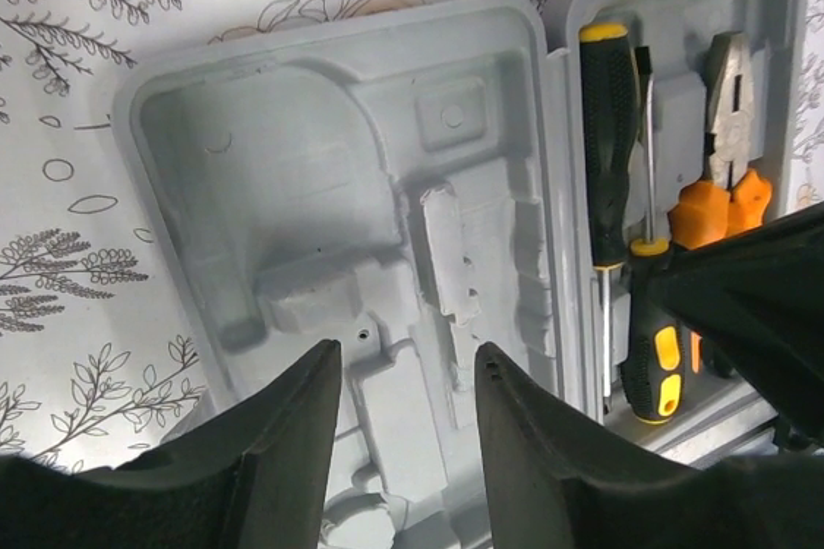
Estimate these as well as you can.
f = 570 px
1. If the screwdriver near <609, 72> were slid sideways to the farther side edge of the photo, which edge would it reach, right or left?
Left.
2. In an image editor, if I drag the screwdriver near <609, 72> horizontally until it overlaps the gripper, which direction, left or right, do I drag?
Left.
